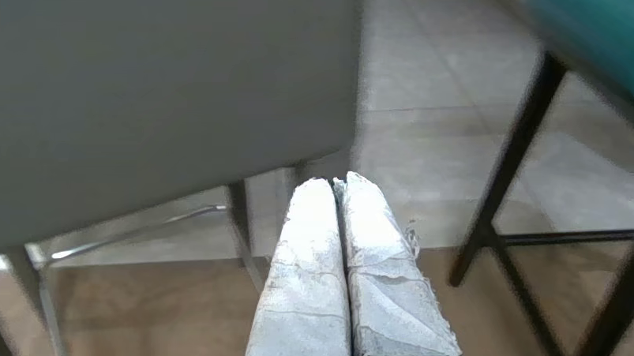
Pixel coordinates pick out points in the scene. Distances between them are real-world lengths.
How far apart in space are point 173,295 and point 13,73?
754mm

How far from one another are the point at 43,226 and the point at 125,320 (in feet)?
2.115

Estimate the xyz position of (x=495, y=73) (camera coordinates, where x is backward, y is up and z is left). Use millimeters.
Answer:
(-1772, 345, -591)

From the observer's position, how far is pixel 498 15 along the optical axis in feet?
7.192

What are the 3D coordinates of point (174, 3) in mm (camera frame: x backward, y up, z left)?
(-308, 103, 84)

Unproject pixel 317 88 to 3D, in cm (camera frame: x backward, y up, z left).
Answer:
(-39.0, 6.6, 0.0)

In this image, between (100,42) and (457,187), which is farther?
(457,187)

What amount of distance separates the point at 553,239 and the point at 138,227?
850 millimetres

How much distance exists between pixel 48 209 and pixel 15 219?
0.022 metres

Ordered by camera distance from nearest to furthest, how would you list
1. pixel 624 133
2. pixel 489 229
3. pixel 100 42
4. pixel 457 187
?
pixel 100 42, pixel 489 229, pixel 457 187, pixel 624 133

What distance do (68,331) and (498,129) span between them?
3.950 feet

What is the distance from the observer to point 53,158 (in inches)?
12.78

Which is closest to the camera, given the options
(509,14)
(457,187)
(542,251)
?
(542,251)

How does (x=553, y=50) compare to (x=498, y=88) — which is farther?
(x=498, y=88)

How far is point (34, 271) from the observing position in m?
0.831

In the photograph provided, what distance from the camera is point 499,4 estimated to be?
2287 mm

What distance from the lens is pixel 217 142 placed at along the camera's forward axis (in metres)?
0.376

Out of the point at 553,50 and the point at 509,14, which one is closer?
the point at 553,50

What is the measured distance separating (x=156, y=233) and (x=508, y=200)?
813 mm

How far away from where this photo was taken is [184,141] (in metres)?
0.363

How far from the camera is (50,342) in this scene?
89.4 cm

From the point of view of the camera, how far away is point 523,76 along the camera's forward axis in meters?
1.756

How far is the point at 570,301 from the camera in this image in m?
0.982
